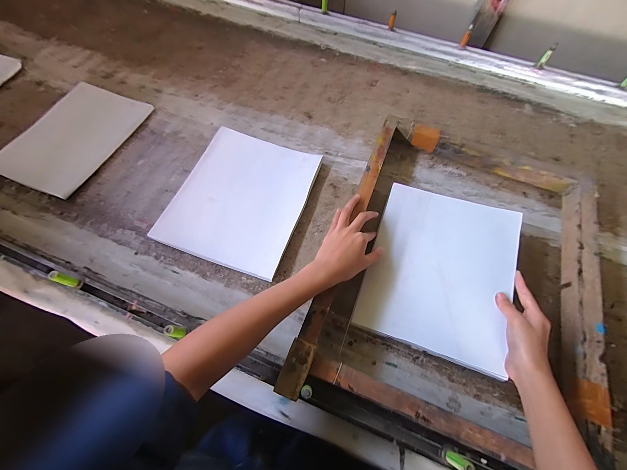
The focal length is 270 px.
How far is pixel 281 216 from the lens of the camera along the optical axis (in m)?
0.484

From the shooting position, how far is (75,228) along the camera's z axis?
1.593 ft

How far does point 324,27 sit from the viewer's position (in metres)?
0.752

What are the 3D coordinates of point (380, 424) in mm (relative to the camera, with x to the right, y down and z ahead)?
(86, 244, 344)

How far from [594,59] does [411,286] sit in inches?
45.40

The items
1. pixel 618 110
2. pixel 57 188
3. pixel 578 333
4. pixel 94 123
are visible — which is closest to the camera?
pixel 578 333

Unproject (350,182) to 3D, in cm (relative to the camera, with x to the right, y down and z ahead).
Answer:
(7.5, -10.7, 54.0)

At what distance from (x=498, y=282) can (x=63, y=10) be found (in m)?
1.288

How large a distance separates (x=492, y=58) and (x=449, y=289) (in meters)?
0.634

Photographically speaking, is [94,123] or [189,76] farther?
[189,76]

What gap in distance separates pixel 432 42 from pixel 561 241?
567 mm

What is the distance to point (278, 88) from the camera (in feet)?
2.127

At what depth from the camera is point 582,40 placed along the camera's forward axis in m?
0.887

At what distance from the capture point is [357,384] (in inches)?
13.60

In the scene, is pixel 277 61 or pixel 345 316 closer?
pixel 345 316

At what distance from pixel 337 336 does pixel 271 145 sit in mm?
385

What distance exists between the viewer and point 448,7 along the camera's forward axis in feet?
3.056

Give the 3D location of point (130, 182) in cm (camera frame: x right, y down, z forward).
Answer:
(-35.8, -10.2, 52.3)

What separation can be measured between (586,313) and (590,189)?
24.2cm

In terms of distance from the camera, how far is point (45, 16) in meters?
0.756

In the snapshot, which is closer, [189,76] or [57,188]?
[57,188]

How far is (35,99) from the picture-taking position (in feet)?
1.980

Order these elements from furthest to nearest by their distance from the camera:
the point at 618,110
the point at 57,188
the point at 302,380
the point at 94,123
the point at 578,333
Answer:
the point at 618,110, the point at 94,123, the point at 57,188, the point at 578,333, the point at 302,380
